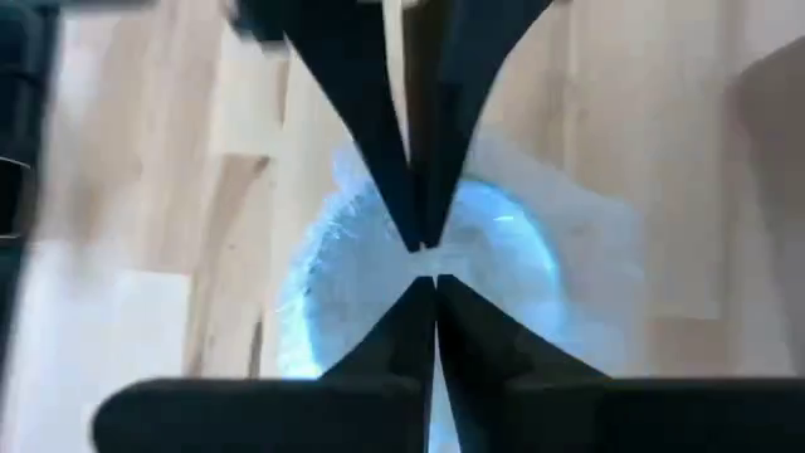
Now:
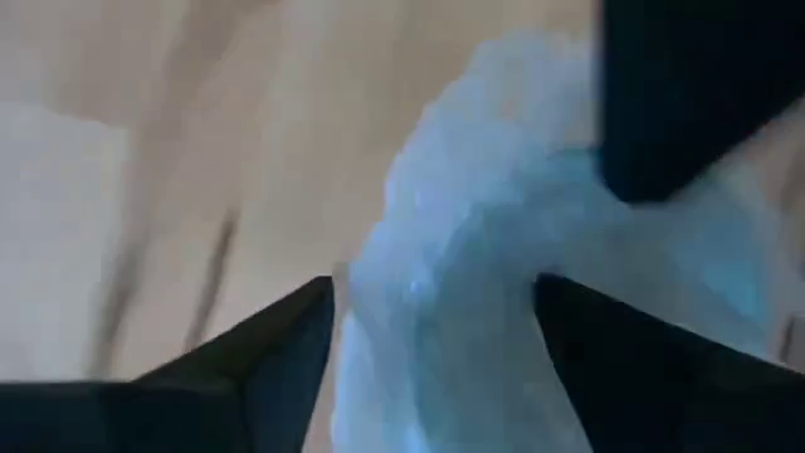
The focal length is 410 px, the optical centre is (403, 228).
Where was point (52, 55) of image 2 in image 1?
[160, 233]
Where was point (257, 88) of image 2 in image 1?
[272, 223]
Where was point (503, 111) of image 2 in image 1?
hidden
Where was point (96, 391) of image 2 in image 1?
on the gripper
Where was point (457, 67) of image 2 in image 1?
hidden
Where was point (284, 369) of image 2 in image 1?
on the gripper
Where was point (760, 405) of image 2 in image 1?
on the gripper
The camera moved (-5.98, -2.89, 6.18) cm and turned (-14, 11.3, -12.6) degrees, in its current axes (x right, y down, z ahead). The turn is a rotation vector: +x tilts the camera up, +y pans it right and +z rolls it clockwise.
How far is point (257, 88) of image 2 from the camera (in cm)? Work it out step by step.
Match in image 1: (272, 223)
Lens distortion: small
With the camera's turn undone = (272, 223) rotated by (14, -11.3, 12.6) degrees = (184, 73)
Parallax in x = 184 - 257 = -73 px
Pixels from centre = 184 - 403 = -219 px
Depth = (focal length * move right - pixels from centre * move ahead) / parallax = (410 * (-5.98) - (-219) * 6.18) / (-73) = (-2451.8 - (-1353.42)) / (-73) = -1098.38 / (-73) = 15.0 cm
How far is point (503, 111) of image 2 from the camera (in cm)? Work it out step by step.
Match in image 1: hidden, so can't triangulate
Estimated depth ~ 17.5 cm
